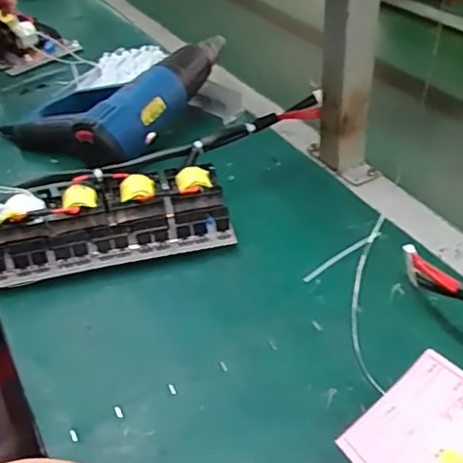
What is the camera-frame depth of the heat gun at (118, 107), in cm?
77.7
